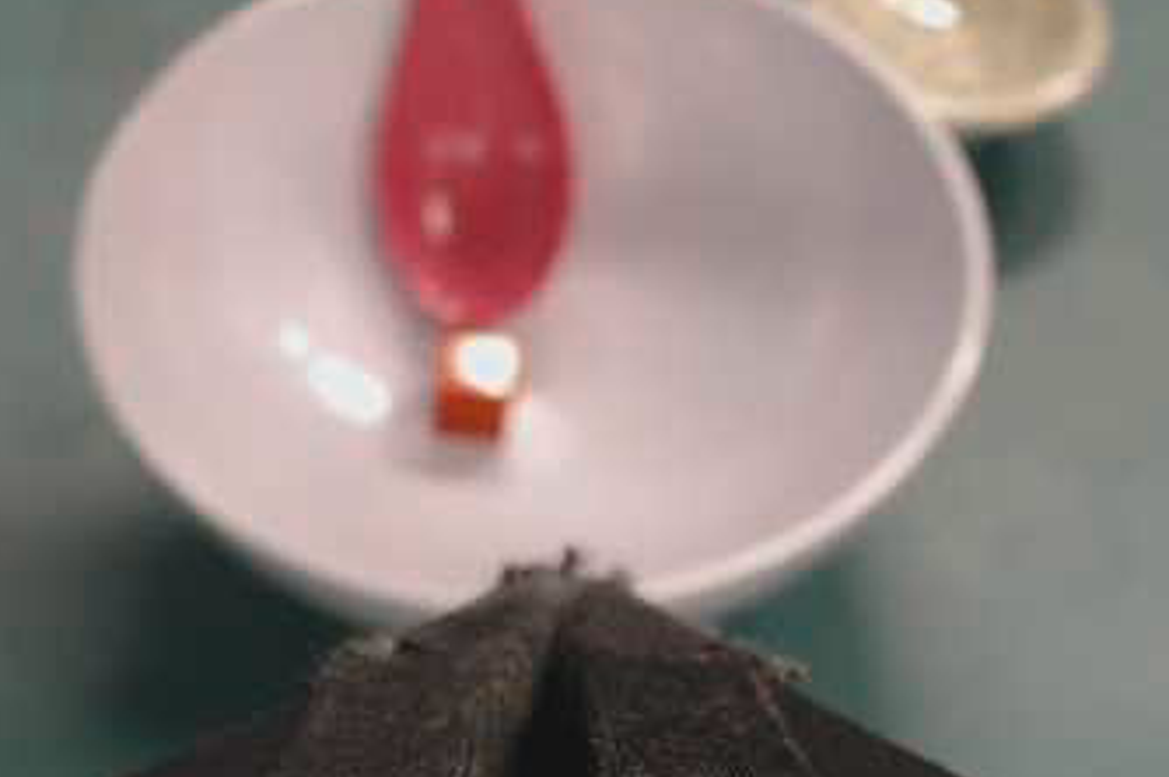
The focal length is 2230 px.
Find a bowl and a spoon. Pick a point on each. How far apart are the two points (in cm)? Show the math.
Bowl: at (764, 316), depth ≈ 39.1 cm
Spoon: at (474, 159), depth ≈ 39.3 cm
Gap in the image plane ≈ 5.8 cm
Depth gap = 39.3 - 39.1 = 0.2 cm
Distance = √(gap in the image plane² + depth gap²) = √(5.8² + 0.2²) = 5.8 cm
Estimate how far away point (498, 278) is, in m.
0.40
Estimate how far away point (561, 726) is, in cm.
10.7
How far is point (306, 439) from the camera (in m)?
0.38
